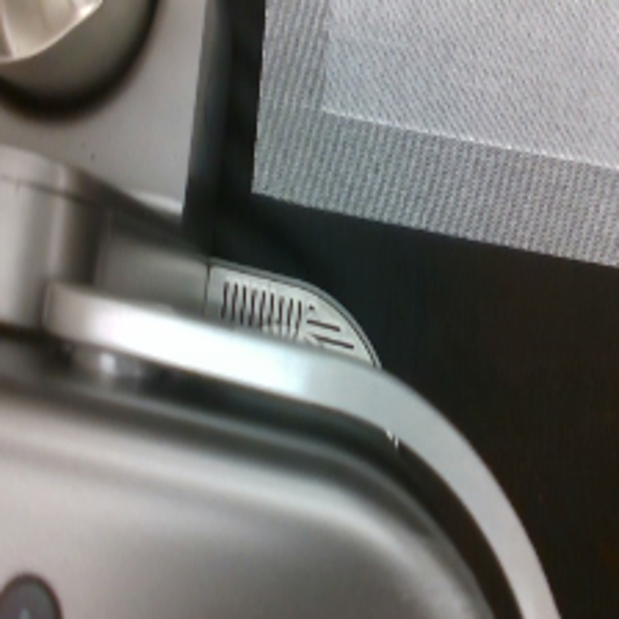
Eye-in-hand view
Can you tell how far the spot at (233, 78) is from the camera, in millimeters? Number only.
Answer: 431
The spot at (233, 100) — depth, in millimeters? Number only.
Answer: 431
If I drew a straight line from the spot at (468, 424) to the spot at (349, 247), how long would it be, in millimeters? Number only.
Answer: 109
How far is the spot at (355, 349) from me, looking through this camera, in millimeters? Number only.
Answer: 413
